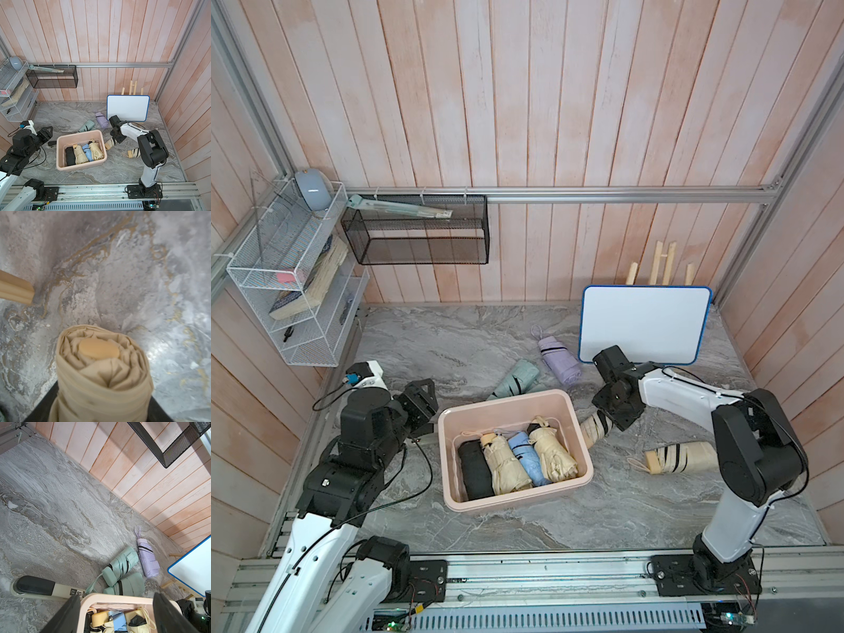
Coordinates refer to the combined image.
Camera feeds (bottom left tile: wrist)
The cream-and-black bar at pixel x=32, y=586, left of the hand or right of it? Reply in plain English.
Horizontally, the cream-and-black bar at pixel x=32, y=586 is offset from the gripper to the left.

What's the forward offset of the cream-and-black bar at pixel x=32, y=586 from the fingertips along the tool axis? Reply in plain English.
The approach-axis offset between the TCP and the cream-and-black bar at pixel x=32, y=586 is 93 millimetres.

